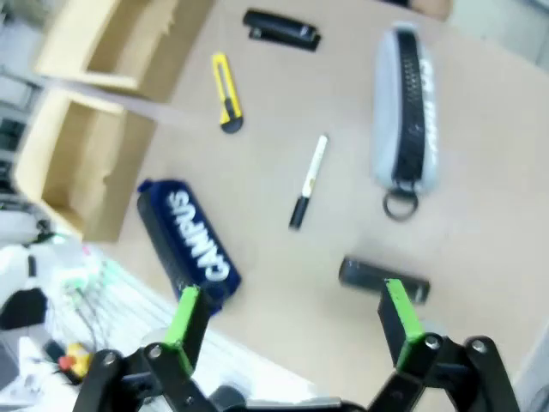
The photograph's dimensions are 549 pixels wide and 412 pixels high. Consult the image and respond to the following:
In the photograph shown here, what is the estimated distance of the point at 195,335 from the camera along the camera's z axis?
11.8 cm

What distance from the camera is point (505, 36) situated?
945mm

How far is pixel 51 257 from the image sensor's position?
65.7cm

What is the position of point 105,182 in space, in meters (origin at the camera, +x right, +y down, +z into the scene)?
(-0.276, -0.048, 0.459)

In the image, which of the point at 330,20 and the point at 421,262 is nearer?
the point at 421,262

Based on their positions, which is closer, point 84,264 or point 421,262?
point 421,262

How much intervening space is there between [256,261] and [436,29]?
1.483 feet

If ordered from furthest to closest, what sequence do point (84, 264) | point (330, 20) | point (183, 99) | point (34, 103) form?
1. point (34, 103)
2. point (84, 264)
3. point (183, 99)
4. point (330, 20)

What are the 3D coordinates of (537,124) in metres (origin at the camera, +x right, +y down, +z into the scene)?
(0.382, -0.126, 0.325)

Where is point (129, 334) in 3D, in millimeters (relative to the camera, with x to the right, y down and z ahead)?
(-379, 318, 709)

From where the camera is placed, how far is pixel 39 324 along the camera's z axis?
1836 mm

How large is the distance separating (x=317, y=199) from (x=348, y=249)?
0.080m

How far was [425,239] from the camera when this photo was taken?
1.238ft

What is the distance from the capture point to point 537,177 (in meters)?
0.325

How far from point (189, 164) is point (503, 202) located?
1.562 ft

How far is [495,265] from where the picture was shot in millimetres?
343

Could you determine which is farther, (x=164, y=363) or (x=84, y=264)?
(x=84, y=264)

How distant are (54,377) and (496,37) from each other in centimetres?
208.8

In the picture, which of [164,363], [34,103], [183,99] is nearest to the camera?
[164,363]

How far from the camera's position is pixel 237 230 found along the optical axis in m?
0.461

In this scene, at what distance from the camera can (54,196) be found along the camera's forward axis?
1.795 ft

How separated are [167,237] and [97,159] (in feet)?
1.011

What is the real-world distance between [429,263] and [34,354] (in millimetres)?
1104
